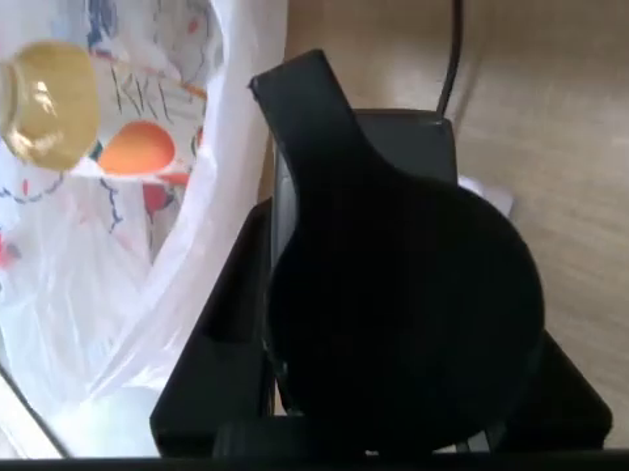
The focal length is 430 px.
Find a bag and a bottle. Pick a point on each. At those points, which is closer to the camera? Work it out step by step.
Bag: pixel (110, 247), depth: about 33.3 cm
Bottle: pixel (91, 115), depth: about 21.8 cm
Depths: 21.8 < 33.3
Closer to the camera: bottle
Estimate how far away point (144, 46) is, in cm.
33.9
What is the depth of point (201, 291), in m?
0.266
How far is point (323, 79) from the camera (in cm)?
6.1
